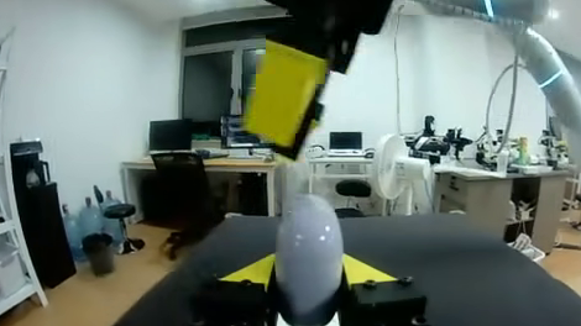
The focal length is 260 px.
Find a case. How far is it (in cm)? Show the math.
Location: (308, 262)
Edges: (275, 258), (342, 264)
Apparent size = √((342 - 275)² + (264 - 258)²) = 67 px
Actual size ≈ 2.4 cm
Depth = focal length · actual size / apparent size = 260 · 2.4 / 67 = 9.3 cm
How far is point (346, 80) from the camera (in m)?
2.77
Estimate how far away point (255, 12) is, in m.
2.79
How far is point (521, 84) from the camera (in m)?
2.29
